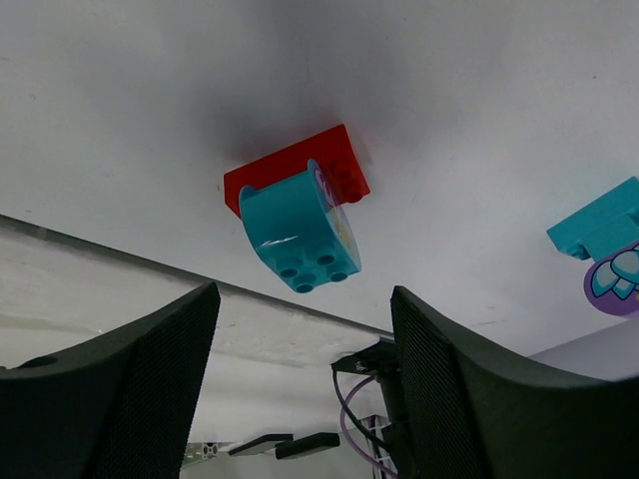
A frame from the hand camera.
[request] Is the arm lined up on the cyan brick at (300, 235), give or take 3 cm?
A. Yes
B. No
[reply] A. Yes
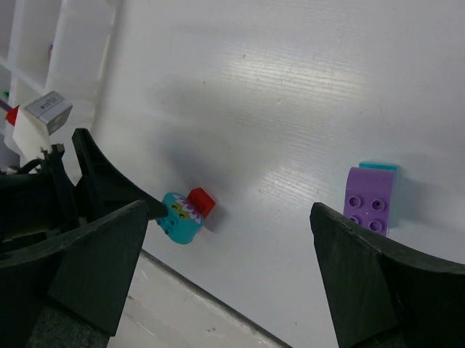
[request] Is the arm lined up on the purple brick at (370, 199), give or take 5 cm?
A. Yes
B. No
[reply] B. No
